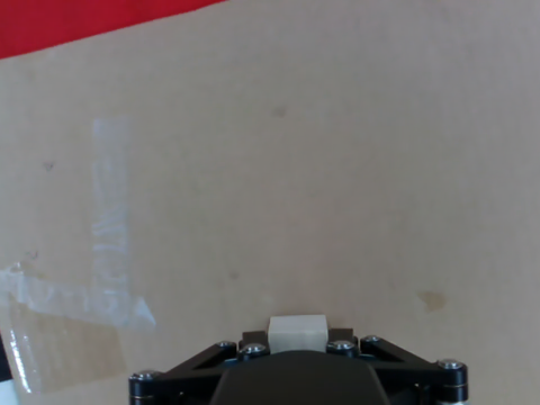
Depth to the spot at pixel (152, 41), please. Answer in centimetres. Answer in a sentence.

In camera coordinates, the spot at pixel (152, 41) has a depth of 28.5cm.

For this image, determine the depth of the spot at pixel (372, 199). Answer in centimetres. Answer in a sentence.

From the lens, the spot at pixel (372, 199) is about 27.6cm away.

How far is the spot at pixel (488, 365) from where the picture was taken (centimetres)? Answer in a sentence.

The depth of the spot at pixel (488, 365) is 27.3cm.

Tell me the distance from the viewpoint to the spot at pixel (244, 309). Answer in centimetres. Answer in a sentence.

The camera is separated from the spot at pixel (244, 309) by 28.3cm.

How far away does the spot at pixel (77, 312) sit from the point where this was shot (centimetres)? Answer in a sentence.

The spot at pixel (77, 312) lies at roughly 29.0cm from the camera.

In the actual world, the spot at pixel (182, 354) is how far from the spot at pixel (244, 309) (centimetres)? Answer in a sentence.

From the spot at pixel (182, 354) to the spot at pixel (244, 309) it is 4.3cm.

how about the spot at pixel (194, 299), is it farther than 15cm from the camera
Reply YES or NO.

YES

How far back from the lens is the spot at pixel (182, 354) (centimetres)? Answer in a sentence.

The scene depth at the spot at pixel (182, 354) is 28.6cm.

